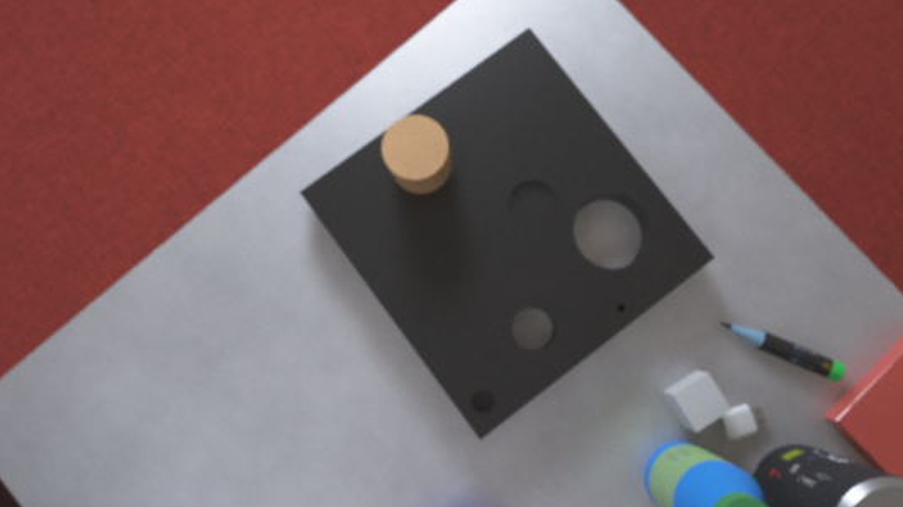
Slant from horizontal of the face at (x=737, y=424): 1 degree
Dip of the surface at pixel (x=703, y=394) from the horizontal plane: 0 degrees
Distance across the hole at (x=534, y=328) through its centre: 29 millimetres
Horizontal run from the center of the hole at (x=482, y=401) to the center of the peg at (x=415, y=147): 164 millimetres
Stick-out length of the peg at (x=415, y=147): 44 millimetres
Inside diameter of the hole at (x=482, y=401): 15 millimetres
